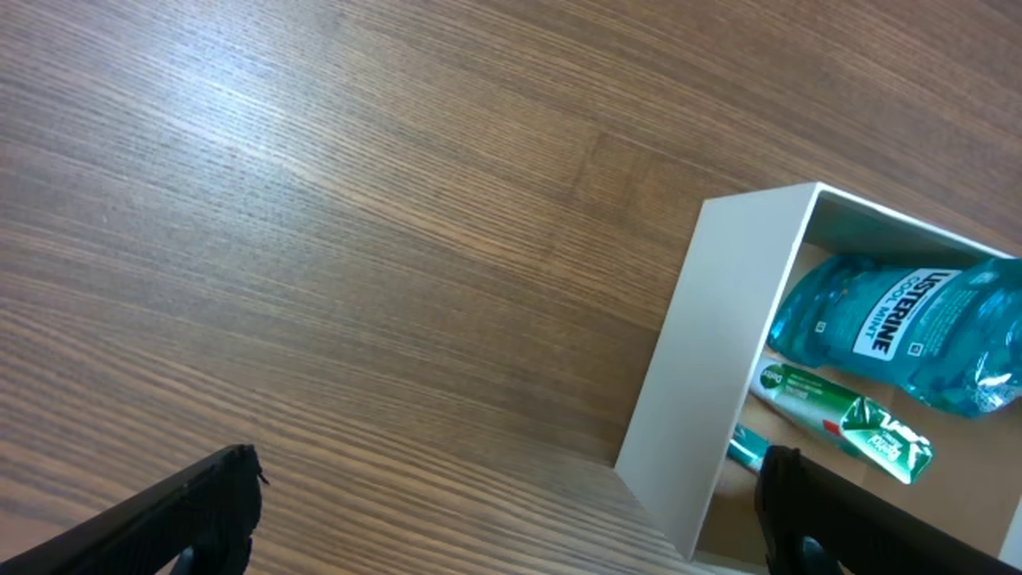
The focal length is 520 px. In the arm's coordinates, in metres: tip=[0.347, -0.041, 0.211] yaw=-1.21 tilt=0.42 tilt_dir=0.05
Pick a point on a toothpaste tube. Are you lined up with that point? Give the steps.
Toothpaste tube: pixel (847, 417)
Spot straight below the gripper: (459, 323)
Error right in the image ≈ 0.188 m
Error up in the image ≈ -0.038 m
Image right, in the arm's axes = (cos(yaw), sin(yaw)) = (cos(-1.21), sin(-1.21)) = (0.353, -0.936)
Image up, in the arm's axes = (-sin(yaw), cos(yaw)) = (0.936, 0.353)
Move = error right × image right + error up × image up = 0.188 × (0.353, -0.936) + (-0.038) × (0.936, 0.353) = (0.031, -0.189) m
New position = tip + move = (0.347, -0.041) + (0.031, -0.189) = (0.378, -0.230) m
Length of the move = √(0.031² + (-0.189)²) = 0.192 m
Lined up (within 0.02 m)? 0.192 ≥ 0.02, so no
